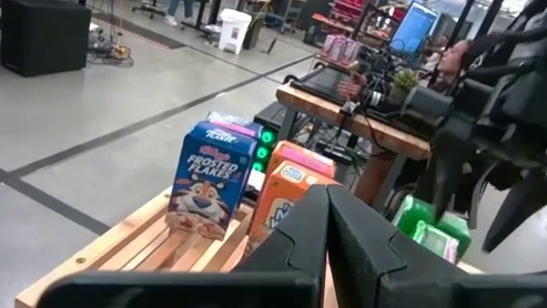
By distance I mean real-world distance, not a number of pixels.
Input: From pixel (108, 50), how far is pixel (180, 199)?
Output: 4.04 meters
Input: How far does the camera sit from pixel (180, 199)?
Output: 0.42 meters
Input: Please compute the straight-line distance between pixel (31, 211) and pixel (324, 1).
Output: 4.85 meters
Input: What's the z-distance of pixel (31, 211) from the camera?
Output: 1.76 meters
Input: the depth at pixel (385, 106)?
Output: 1.81 meters
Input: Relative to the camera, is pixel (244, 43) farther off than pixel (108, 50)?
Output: yes
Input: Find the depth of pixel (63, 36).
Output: 3.07 meters
